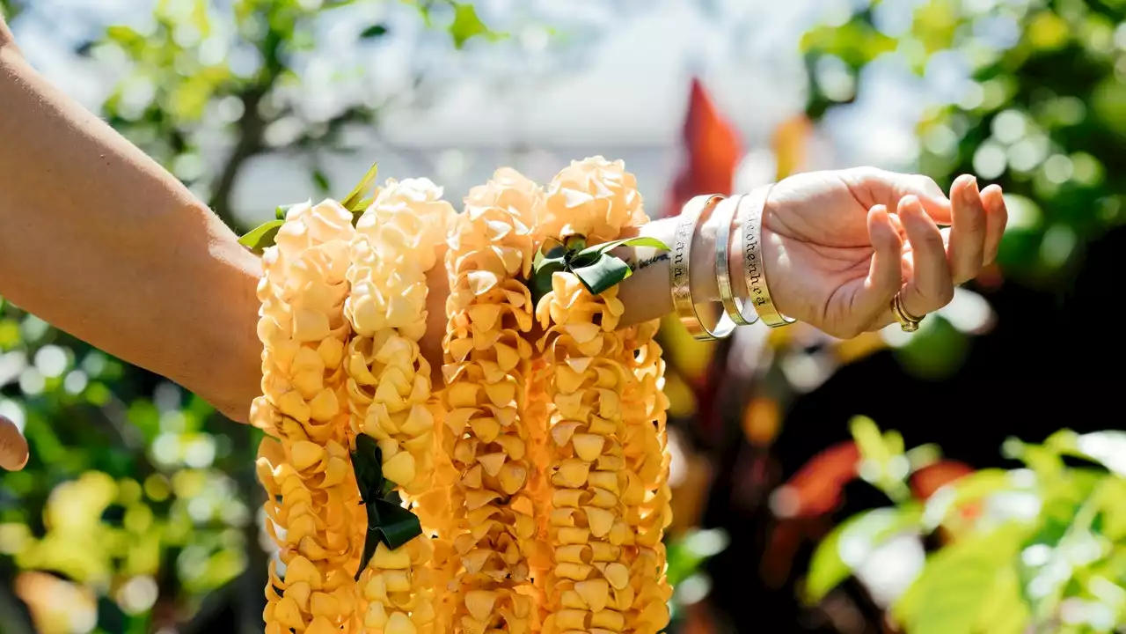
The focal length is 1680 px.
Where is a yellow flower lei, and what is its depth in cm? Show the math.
Position in the image: (600, 424)
Edge pixels: (587, 160), (610, 630)
Size in pixels = √((610 - 587)² + (630 - 160)²) = 471 px
Real size ≈ 21.6 cm
Depth = focal length · real size / size in pixels = 1680 · 21.6 / 471 = 77.0 cm
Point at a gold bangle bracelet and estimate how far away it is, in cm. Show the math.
Position in the image: (683, 272)
Edge pixels: (687, 202), (697, 340)
Size in pixels = √((697 - 687)² + (340 - 202)²) = 138 px
Real size ≈ 6.4 cm
Depth = focal length · real size / size in pixels = 1680 · 6.4 / 138 = 77.9 cm
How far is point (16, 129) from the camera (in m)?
0.78
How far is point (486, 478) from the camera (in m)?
0.77
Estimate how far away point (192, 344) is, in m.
0.82
